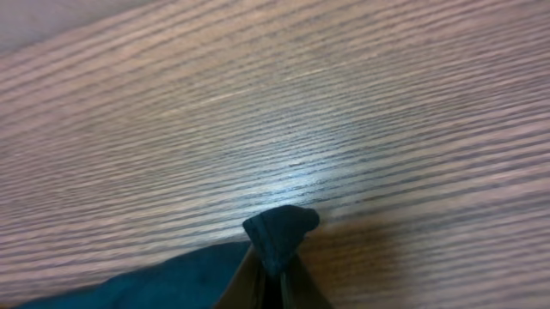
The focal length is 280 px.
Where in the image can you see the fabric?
(280, 231)

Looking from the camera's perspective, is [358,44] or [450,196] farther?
[358,44]

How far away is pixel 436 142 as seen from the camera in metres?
0.132

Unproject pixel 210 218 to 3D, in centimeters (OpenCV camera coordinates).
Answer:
(-3.2, 3.3, 14.2)

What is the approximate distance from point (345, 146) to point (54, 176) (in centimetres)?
16.8

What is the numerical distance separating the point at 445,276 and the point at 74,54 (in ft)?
0.811

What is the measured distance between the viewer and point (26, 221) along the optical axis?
0.524 feet

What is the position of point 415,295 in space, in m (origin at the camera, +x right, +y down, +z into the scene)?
(0.061, 0.061, 0.118)

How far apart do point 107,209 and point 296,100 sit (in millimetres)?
120

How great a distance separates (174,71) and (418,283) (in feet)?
0.553

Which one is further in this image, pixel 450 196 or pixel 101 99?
pixel 101 99

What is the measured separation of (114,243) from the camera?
147mm

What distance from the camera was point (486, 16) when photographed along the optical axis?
142 mm

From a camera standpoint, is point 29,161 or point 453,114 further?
point 29,161

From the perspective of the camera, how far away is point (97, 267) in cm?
14.6

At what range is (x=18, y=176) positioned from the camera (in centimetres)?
16.8

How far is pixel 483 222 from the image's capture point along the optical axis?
0.395 feet

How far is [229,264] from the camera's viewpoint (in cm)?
13.4
